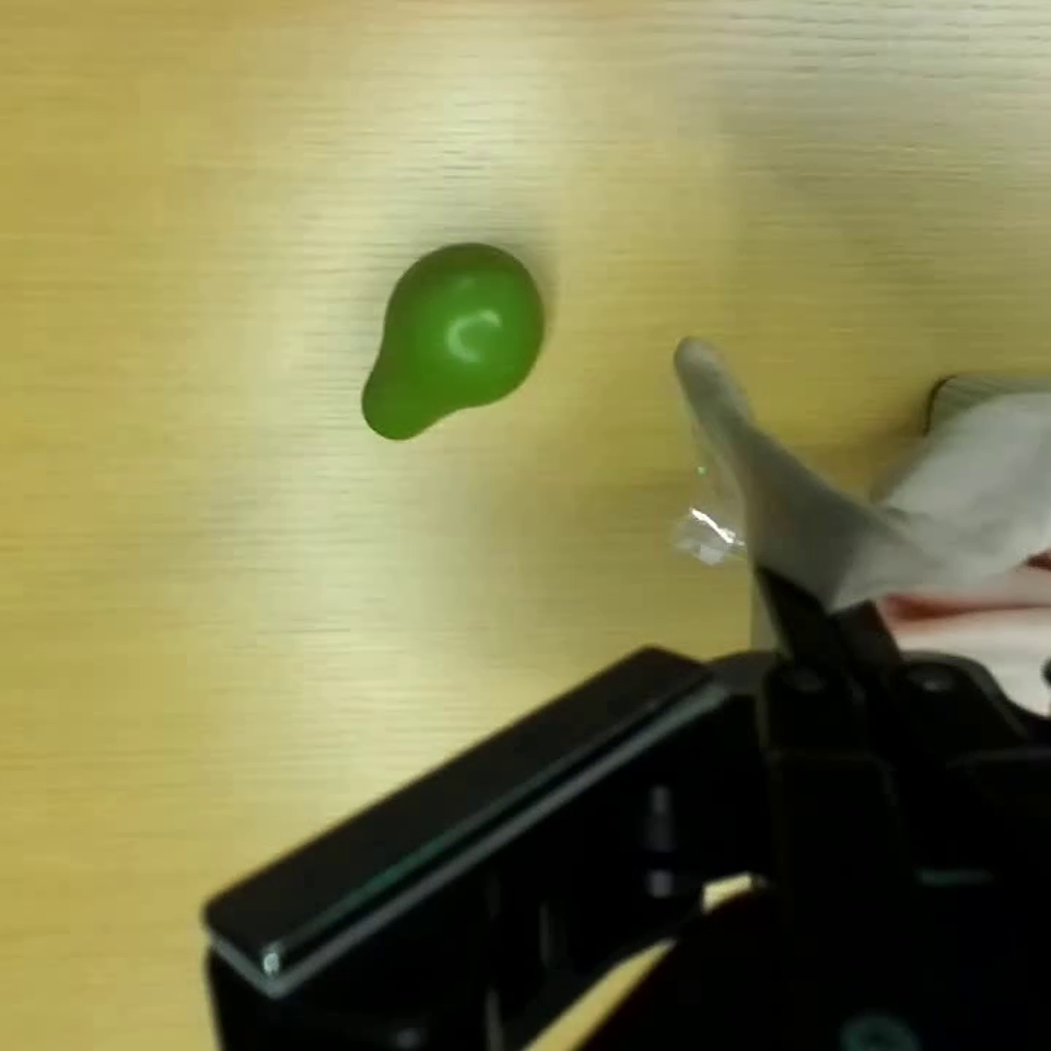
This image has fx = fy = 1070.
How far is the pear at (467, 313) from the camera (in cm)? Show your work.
Actual span ≈ 7.8 cm
Edge pixels: (436, 425), (487, 244)
Span in pixels = √((487 - 436)² + (425 - 244)²) = 188 px
Depth = focal length × actual span / span in pixels = 1070 × 7.8 / 188 = 44.4 cm
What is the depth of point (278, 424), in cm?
48.6
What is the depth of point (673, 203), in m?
0.48
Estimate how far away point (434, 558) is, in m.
0.51
